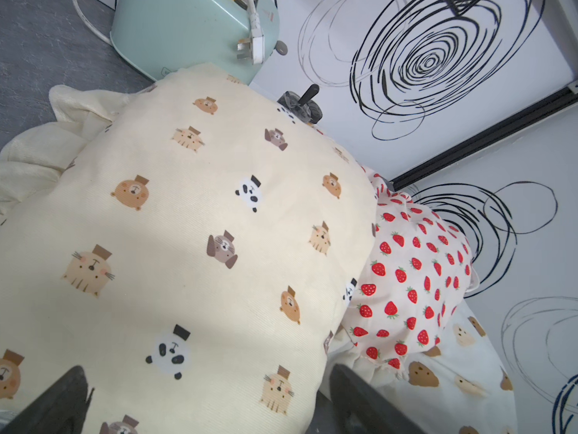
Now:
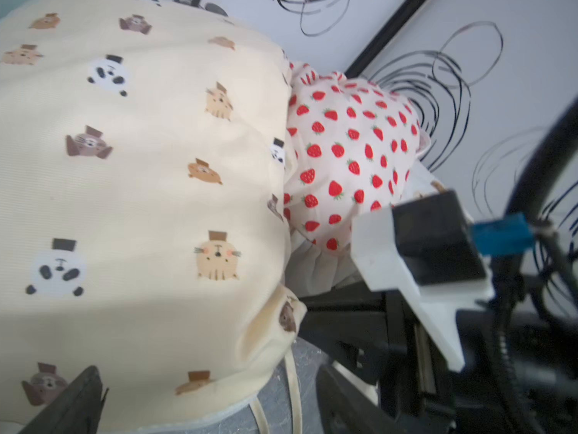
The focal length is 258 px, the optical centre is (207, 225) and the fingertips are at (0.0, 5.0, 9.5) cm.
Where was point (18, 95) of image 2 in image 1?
[184, 184]
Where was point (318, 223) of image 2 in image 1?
[367, 332]
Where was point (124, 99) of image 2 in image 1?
[254, 215]
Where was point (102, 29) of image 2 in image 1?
[251, 135]
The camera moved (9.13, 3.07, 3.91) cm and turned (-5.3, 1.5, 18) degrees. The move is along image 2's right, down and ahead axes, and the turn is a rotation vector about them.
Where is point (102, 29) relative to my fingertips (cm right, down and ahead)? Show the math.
In image 1: (251, 135)
Lens distortion: small
Corrected for the turn = (251, 135) rotated by (5.3, -1.5, -18) degrees = (211, 99)
Shift in x = 211 - 102 = 109 px
Pixels from centre = 211 - 207 = 4 px
Depth = (focal length * move right - pixels from centre * move ahead) / shift = (258 * 9.13 - 4 * 3.91) / 109 = (2355.54 - 15.64) / 109 = 2339.9 / 109 = 21.5 cm
Right of the camera ~ -8.7 cm
Down from the camera ~ -15.3 cm
Offset = (right, down, depth) - fingertips = (-8.7, -15.3, 21.5) - (0.0, 5.0, 9.5) = (-8.7, -20.3, 12.0) cm
Between the fingers? no
